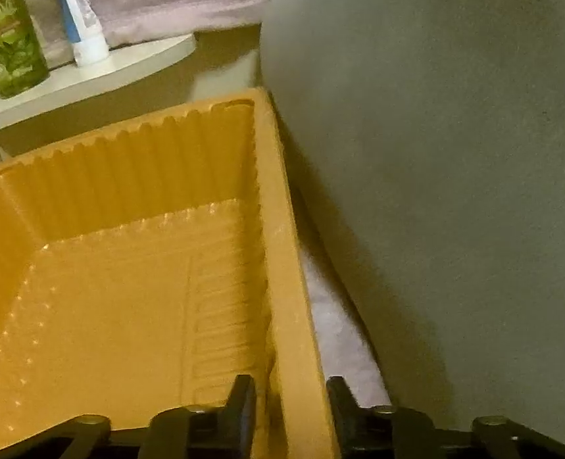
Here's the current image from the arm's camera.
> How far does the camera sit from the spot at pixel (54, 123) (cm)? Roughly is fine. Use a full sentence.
Seen from the camera, the spot at pixel (54, 123) lies at a depth of 37 cm.
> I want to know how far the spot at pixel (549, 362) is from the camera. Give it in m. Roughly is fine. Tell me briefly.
The spot at pixel (549, 362) sits 0.12 m from the camera.
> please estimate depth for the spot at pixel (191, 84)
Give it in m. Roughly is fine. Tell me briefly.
The depth of the spot at pixel (191, 84) is 0.41 m.
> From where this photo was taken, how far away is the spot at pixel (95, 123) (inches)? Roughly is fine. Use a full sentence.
In this image, the depth of the spot at pixel (95, 123) is roughly 16 in.
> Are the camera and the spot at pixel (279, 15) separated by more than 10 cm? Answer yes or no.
yes
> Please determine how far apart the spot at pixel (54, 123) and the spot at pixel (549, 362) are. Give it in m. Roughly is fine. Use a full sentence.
The real-world distance between the spot at pixel (54, 123) and the spot at pixel (549, 362) is approximately 0.38 m.
